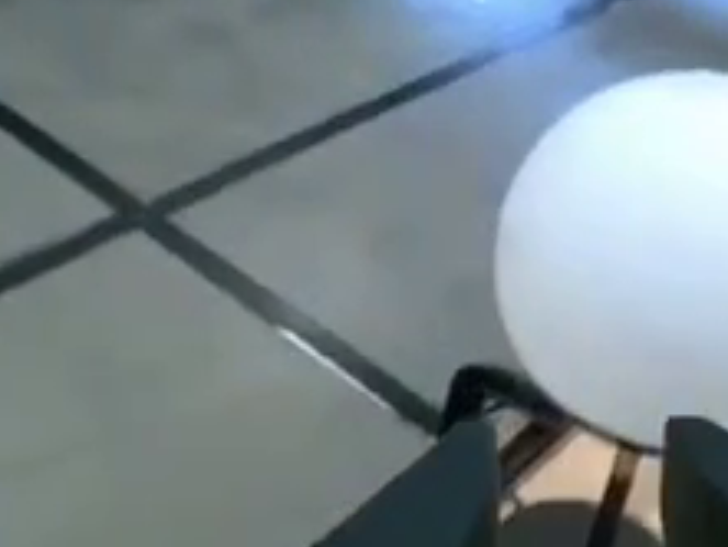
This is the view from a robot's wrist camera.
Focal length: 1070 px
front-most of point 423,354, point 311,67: point 423,354
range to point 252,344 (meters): 2.17
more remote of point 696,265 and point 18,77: point 18,77
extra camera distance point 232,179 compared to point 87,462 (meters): 0.73
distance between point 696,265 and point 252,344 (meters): 1.73
